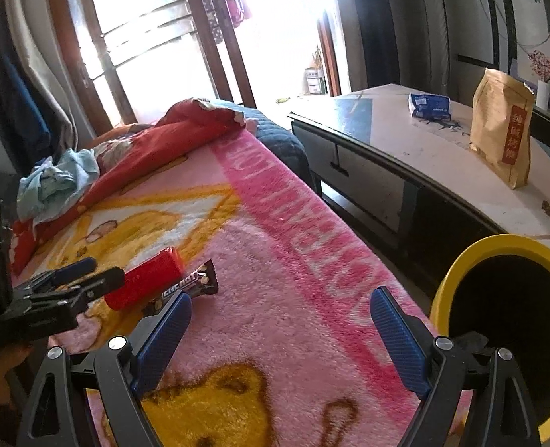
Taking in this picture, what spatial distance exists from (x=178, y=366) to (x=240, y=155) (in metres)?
0.334

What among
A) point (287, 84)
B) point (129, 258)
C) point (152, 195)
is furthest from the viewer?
point (287, 84)

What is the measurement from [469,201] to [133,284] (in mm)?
574

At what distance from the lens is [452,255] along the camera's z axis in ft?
1.568

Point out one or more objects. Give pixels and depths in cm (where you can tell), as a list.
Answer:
- barred window [150, 36]
- red quilt [182, 135]: 47.1 cm
- low cabinet [378, 135]: 65.3 cm
- pink cartoon blanket [286, 223]: 25.8 cm

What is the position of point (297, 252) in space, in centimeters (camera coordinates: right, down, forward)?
(2.1, 2.7, 22.6)

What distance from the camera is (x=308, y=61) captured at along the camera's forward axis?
94.86 inches

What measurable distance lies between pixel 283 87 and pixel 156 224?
2740 millimetres

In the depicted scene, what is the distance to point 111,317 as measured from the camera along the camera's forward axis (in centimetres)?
21.0

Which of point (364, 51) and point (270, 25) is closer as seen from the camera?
point (364, 51)

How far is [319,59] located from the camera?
91.60 inches

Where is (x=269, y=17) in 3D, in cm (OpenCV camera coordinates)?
(-6.2, -195.5, 172.9)

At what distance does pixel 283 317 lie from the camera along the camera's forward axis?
0.592ft

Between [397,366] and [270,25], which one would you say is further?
[270,25]

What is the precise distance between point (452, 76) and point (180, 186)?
7.177 feet

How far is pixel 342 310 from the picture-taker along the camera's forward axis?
6.84 inches

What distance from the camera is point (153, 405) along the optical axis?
137 mm

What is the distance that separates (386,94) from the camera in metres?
0.945
